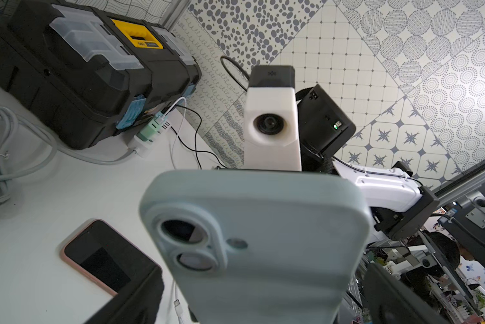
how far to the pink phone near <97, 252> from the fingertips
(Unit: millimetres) 380 mm
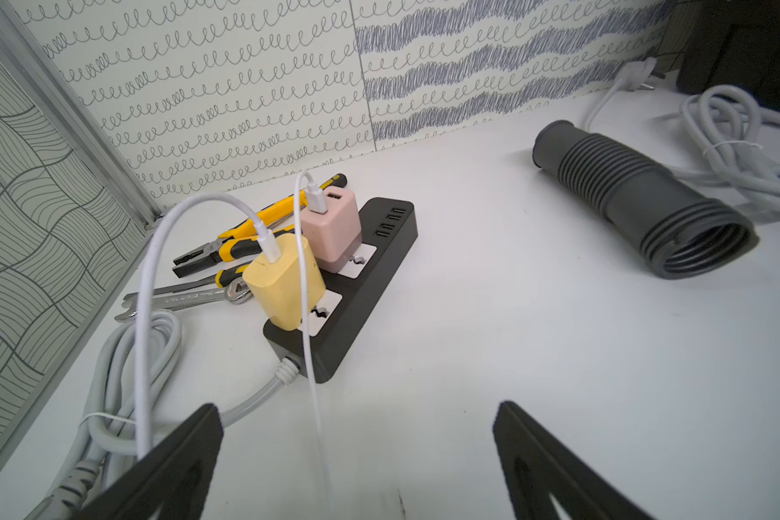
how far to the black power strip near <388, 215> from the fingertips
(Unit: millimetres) 185 mm
